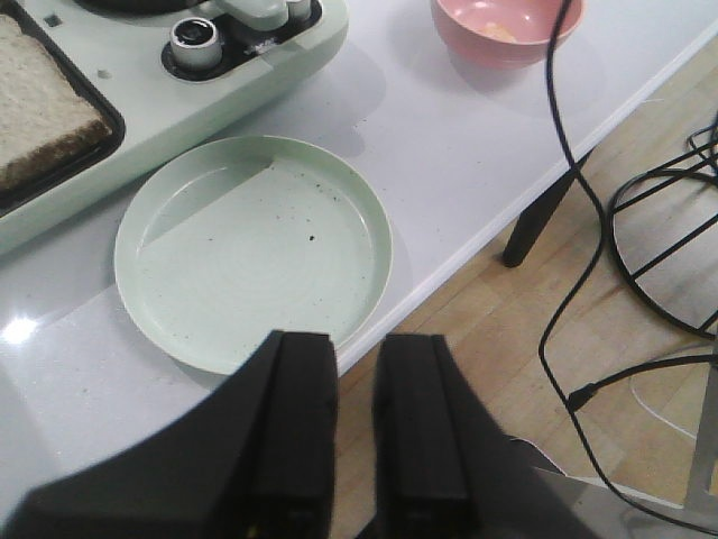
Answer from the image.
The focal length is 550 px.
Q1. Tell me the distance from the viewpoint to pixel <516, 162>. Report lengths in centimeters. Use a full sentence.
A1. The camera sees pixel <516, 162> at a depth of 45.6 centimetres.

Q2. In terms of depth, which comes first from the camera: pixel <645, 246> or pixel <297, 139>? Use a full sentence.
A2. Comparing pixel <645, 246> with pixel <297, 139>, the nearer to the camera is pixel <297, 139>.

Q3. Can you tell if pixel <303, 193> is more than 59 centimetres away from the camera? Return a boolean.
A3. False

